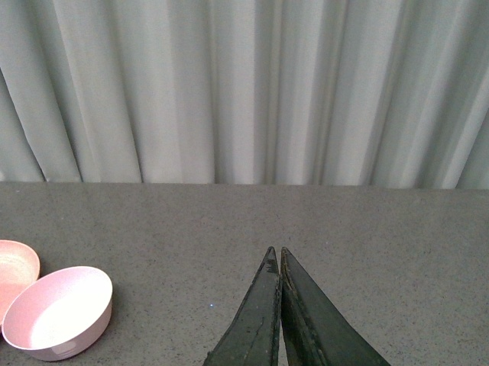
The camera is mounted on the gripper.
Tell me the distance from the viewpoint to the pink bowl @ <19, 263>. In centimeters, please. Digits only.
48.5

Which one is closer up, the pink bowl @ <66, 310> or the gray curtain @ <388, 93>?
pink bowl

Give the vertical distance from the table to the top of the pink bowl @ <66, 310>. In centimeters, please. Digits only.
4.3

